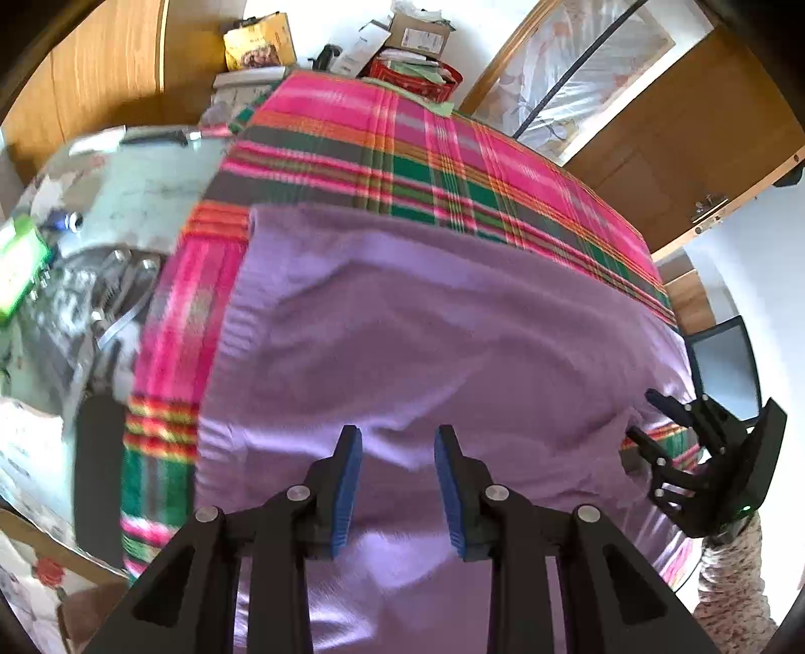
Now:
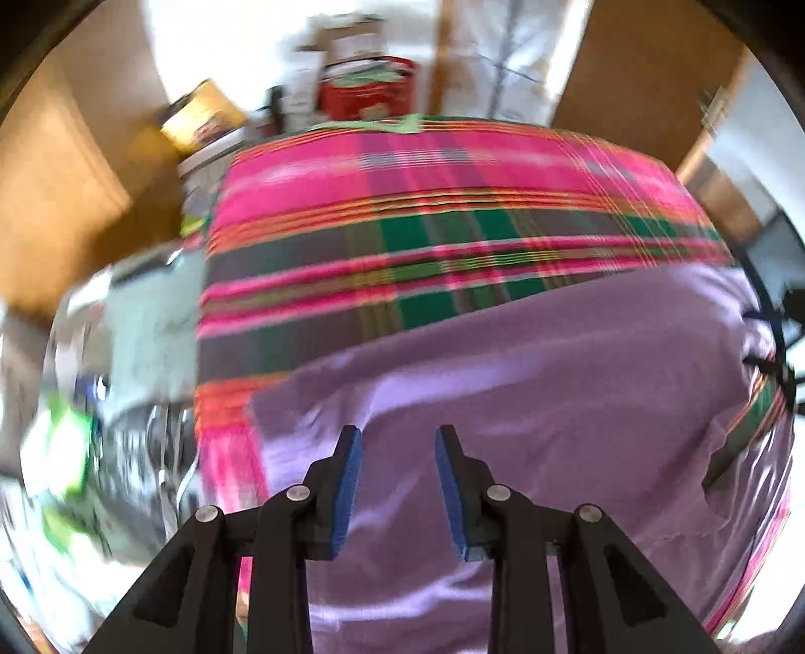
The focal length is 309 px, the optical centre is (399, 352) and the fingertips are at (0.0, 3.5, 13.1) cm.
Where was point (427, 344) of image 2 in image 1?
[415, 232]
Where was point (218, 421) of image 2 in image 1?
[208, 230]
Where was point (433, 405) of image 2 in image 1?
[409, 274]
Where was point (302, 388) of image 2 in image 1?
[303, 218]
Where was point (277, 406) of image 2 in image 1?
[278, 223]
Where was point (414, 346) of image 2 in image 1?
[404, 228]
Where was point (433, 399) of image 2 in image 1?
[410, 270]
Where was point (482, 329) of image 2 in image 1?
[461, 244]
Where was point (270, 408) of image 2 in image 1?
[272, 220]
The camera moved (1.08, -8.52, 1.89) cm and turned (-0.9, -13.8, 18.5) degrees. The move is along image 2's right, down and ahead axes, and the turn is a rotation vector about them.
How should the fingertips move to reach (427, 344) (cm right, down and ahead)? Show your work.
In image 1: (415, 232)
Lens distortion: small
Corrected for the turn = (415, 232) rotated by (0.9, 13.8, -18.5) degrees = (449, 212)
Shift in y = 212 − 344 = -132 px
Pixels from centre = 212 − 352 = -140 px
Depth = (focal length × move down − pixels from centre × move ahead) / shift = (309 × (-8.52) − (-140) × 1.89) / (-132) = (-2632.68 − (-264.6)) / (-132) = -2368.08 / (-132) = 17.9 cm
Right of the camera = (x − centre x) × depth / focal length = (427 − 399) × 17.9 / 309 = 1.6 cm
Down from the camera = (y − centre y) × depth / focal length = (344 − 352) × 17.9 / 309 = -0.5 cm
From the fingertips = (right, down, depth) − fingertips = (1.6, -0.5, 17.9) − (0.0, 3.5, 13.1) = (1.6, -4.0, 4.8) cm
Between the fingers? no
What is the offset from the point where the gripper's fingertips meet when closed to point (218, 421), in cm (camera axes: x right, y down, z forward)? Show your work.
In image 1: (208, 230)
Lens distortion: too large to triangulate
Estimated depth ≈ 16.5 cm
Right of the camera ≈ -11.3 cm
Down from the camera ≈ 4.3 cm
From the fingertips = (right, down, depth) − fingertips = (-11.3, 4.3, 16.5) − (0.0, 3.5, 13.1) = (-11.3, 0.8, 3.4) cm
Between the fingers? no
